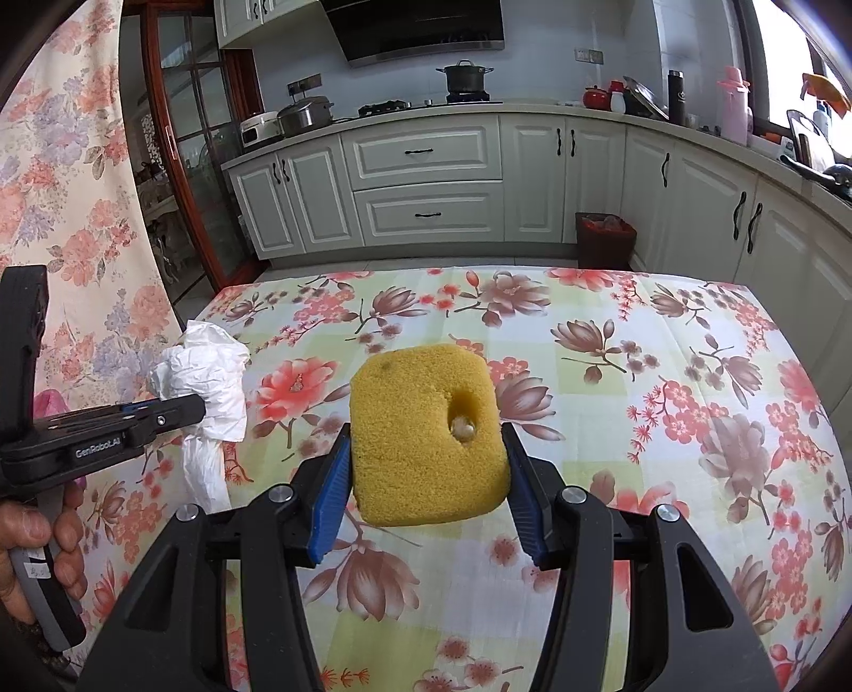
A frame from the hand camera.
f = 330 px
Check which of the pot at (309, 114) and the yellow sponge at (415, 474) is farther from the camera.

the pot

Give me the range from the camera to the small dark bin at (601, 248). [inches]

48.1 in

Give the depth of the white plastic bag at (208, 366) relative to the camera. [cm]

18.9 cm

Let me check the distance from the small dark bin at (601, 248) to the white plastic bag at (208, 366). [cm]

144.3 cm

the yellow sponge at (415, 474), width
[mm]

50 mm

